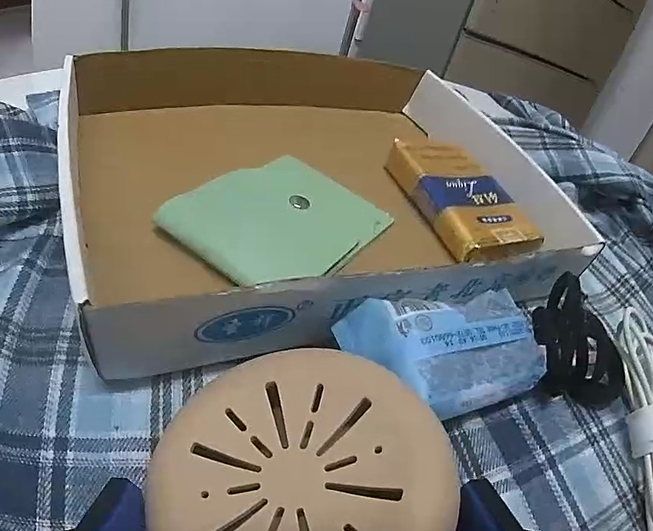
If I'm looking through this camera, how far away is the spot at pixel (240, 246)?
Approx. 185 mm
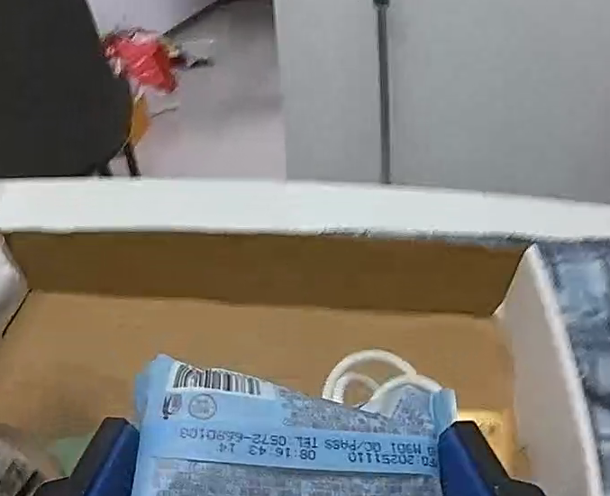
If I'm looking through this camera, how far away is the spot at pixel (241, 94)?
Approx. 2439 mm
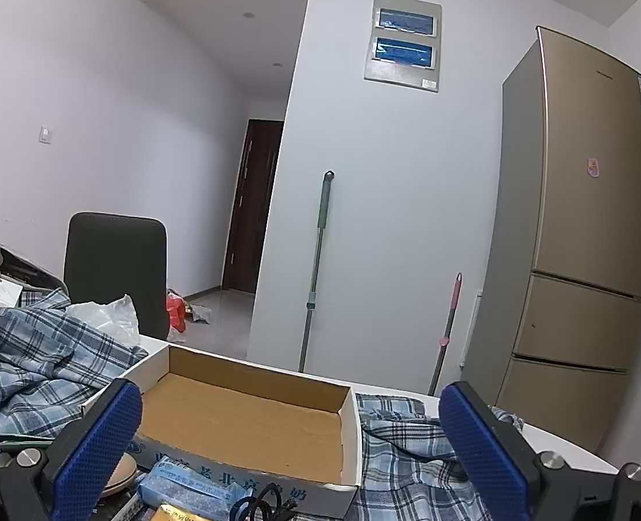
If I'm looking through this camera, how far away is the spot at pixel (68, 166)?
Approx. 1625 mm
